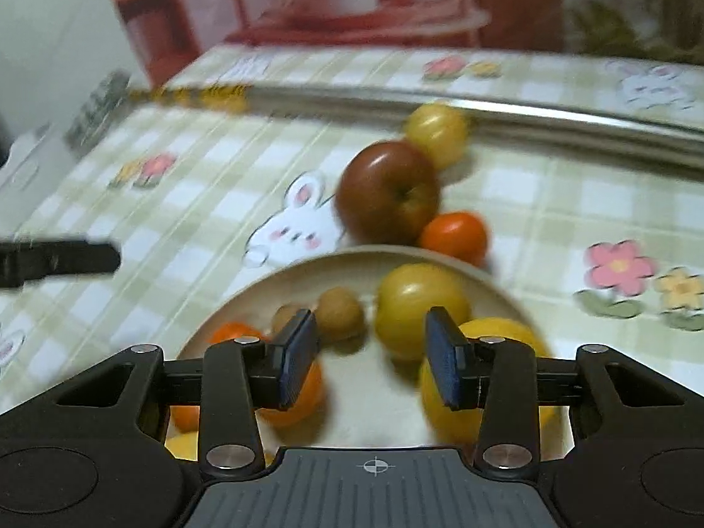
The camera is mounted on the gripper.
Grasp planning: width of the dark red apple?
Just about 6.0 centimetres.

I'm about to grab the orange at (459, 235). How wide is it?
Just about 3.5 centimetres.

